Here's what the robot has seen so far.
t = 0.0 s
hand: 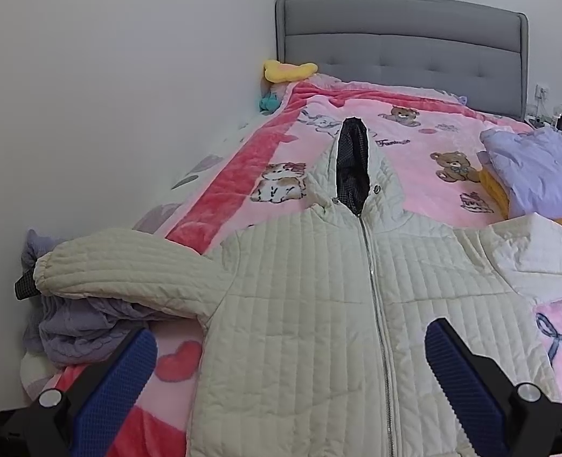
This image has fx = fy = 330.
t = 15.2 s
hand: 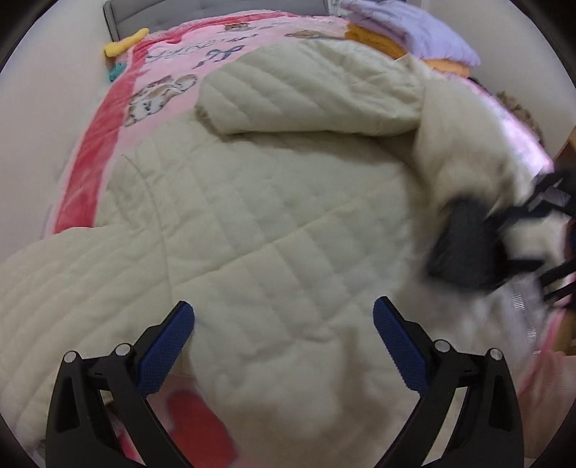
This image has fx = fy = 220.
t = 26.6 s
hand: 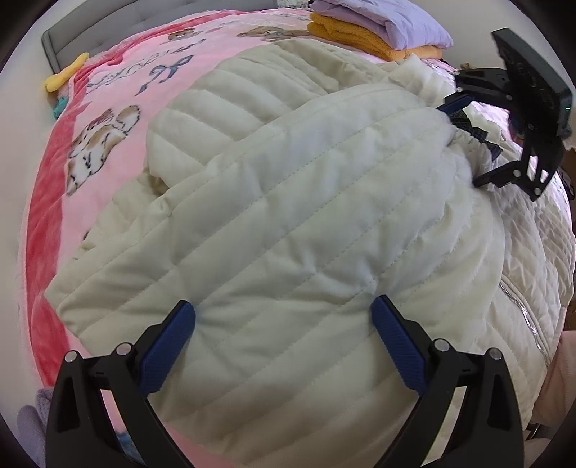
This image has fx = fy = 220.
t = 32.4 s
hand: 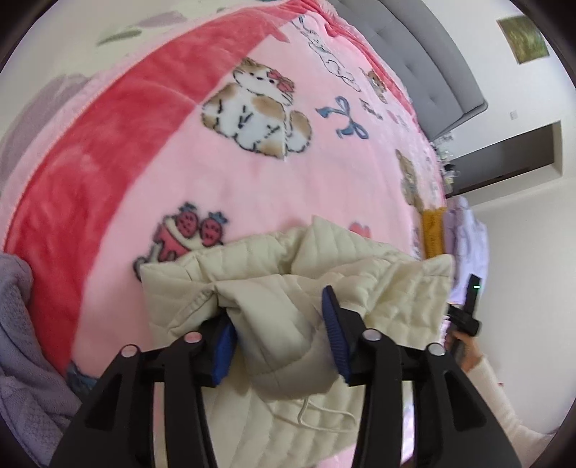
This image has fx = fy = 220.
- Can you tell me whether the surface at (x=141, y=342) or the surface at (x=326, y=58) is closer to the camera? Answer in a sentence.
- Comparing the surface at (x=141, y=342) and the surface at (x=326, y=58), the smaller distance from the camera belongs to the surface at (x=141, y=342).
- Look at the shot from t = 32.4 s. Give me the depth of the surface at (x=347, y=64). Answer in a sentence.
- From the lens, the surface at (x=347, y=64) is about 59.0 cm away.
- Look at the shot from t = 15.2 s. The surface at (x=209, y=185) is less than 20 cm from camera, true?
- Yes.
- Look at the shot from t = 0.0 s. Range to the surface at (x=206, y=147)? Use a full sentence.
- The distance between the camera and the surface at (x=206, y=147) comes out to 127.2 cm.
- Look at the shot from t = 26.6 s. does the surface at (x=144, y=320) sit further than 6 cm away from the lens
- Yes.
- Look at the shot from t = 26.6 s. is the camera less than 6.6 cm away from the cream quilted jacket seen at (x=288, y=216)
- No.
